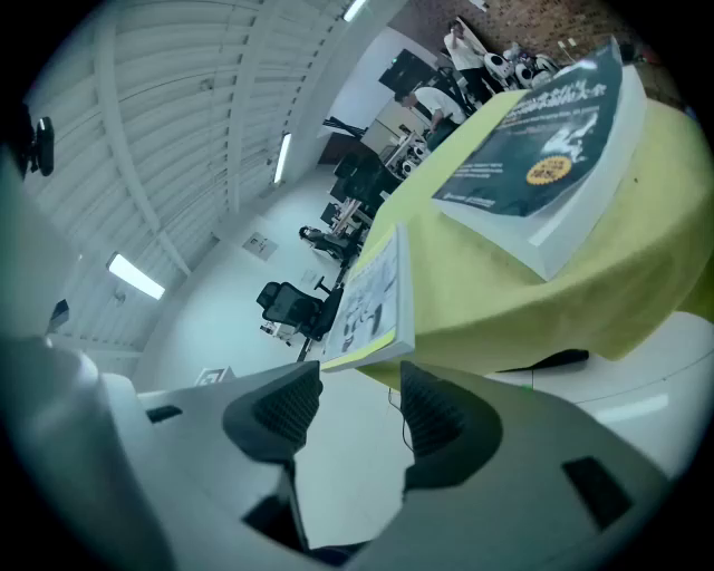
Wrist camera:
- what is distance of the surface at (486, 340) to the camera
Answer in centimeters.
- 12.1 cm
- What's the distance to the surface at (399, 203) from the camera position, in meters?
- 0.463 m
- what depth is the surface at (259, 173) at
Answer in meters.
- 3.078 m
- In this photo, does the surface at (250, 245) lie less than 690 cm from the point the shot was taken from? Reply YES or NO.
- YES
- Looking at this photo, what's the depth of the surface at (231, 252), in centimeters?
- 293.4 cm
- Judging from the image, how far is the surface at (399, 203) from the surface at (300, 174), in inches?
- 196.6 in
